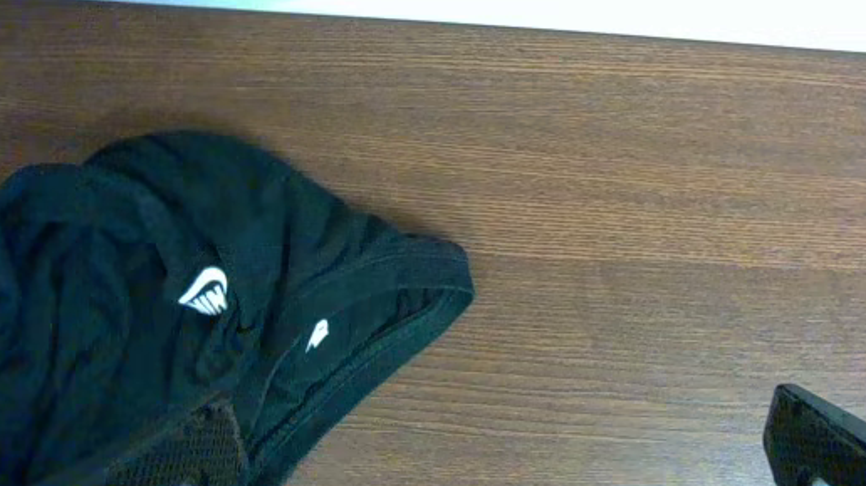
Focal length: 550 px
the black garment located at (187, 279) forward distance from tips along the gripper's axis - 17 cm
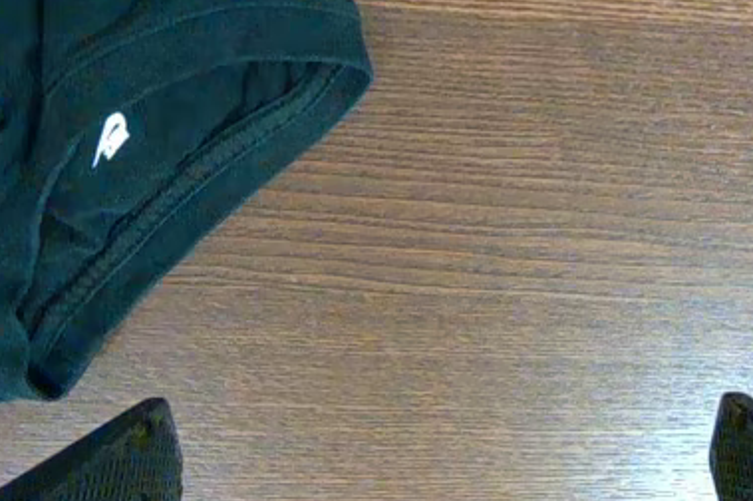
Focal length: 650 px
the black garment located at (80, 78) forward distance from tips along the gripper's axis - 12 cm
